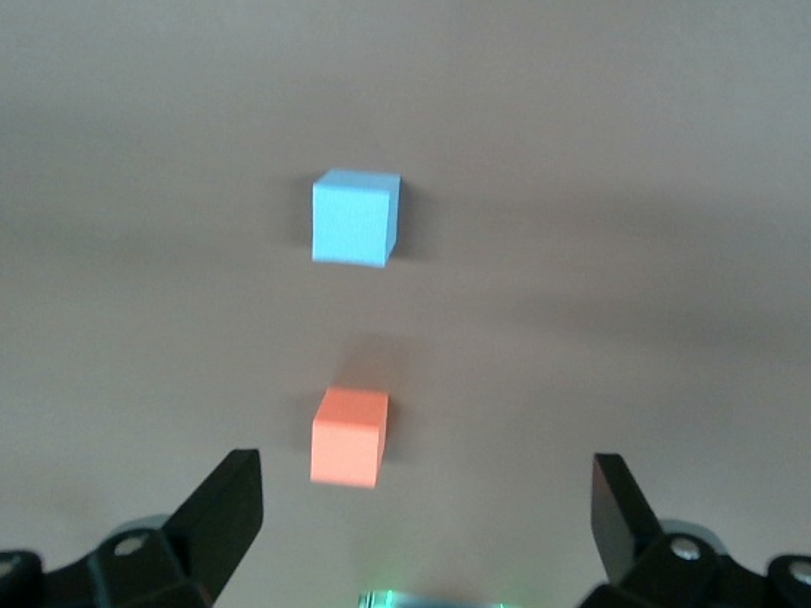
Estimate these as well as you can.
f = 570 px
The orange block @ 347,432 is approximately 2.6 inches in width.
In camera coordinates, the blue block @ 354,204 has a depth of 16.8 inches.
